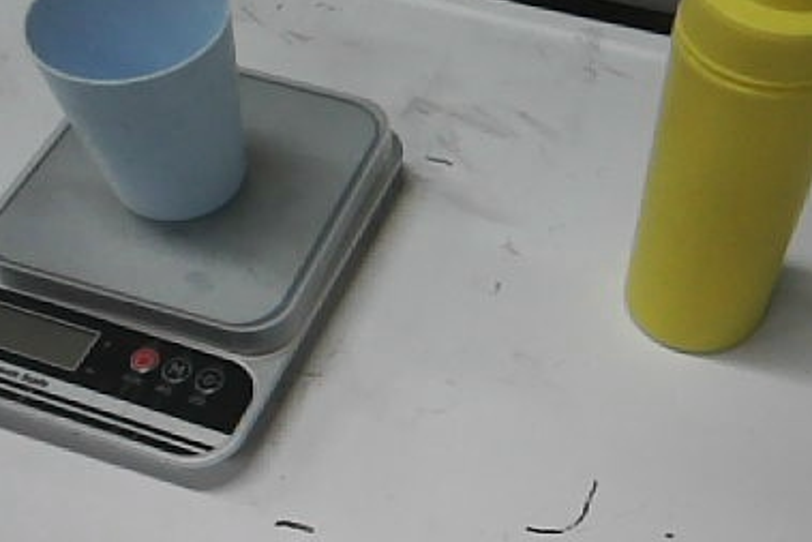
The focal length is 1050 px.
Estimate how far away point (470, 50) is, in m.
0.58
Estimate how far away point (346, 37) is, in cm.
58.0
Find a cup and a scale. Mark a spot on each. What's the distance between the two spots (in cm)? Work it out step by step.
Cup: at (127, 33), depth ≈ 42.7 cm
Scale: at (108, 333), depth ≈ 43.8 cm
Difference in the image plane ≈ 12.0 cm
Depth difference = 43.8 - 42.7 = 1.1 cm
Total distance = √(difference in the image plane² + depth difference²) = √(12.0² + 1.1²) = 12.1 cm
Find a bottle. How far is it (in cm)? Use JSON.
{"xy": [770, 26], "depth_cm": 33.2}
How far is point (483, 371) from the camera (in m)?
0.46
